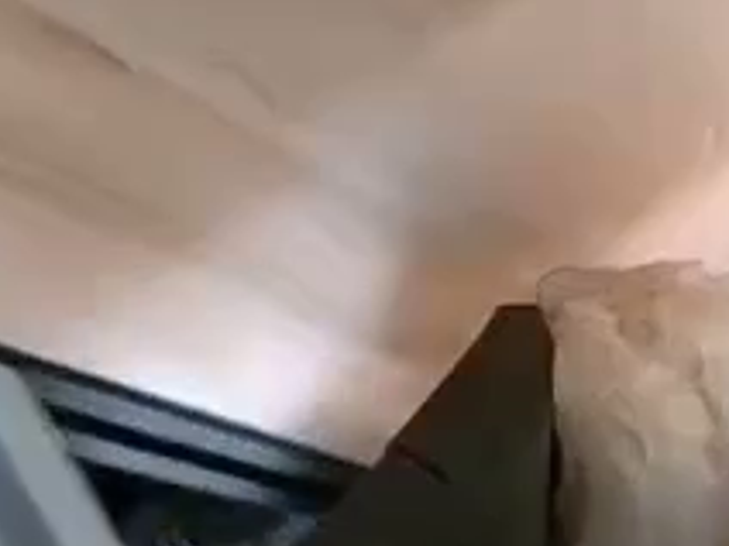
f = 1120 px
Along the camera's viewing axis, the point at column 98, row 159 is 11.3 centimetres out.
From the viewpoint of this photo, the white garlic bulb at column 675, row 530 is 8.1 centimetres away.
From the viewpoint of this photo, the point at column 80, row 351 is 14.4 centimetres away.
